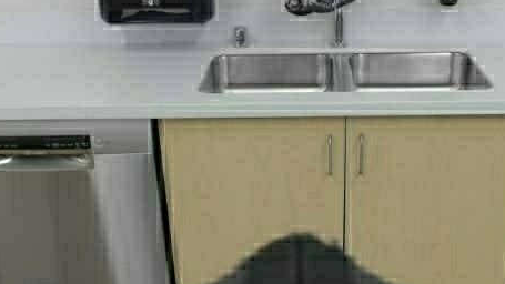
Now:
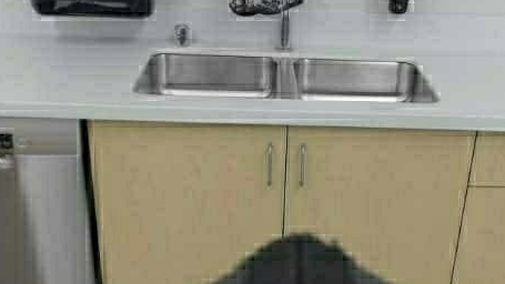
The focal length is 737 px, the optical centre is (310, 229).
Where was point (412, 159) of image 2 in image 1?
[467, 145]
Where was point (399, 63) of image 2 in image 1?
[451, 54]
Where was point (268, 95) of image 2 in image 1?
[325, 90]
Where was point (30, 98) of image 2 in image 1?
[104, 101]
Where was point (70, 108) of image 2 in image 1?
[140, 109]
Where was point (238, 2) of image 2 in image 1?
[293, 2]
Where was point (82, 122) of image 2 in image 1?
[153, 122]
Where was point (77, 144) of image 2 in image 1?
[148, 143]
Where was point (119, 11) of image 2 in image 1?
[181, 17]
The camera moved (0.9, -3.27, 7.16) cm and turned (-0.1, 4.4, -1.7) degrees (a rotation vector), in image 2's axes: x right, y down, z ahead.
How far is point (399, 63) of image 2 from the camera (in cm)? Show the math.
Match in image 1: (451, 54)
Lens distortion: small
Without the rotation = (451, 54) rotated by (0.1, -4.4, 1.7) degrees = (398, 58)
Parallax in y = 58 - 63 = -5 px, too small to triangulate
Depth by eye ≈ 197.7 cm
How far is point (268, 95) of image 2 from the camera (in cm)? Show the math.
Match in image 1: (325, 90)
Lens distortion: small
Without the rotation = (325, 90) rotated by (0.1, -4.4, 1.7) degrees = (273, 88)
Parallax in y = 88 - 95 = -7 px, too small to triangulate
Depth by eye ≈ 199.3 cm
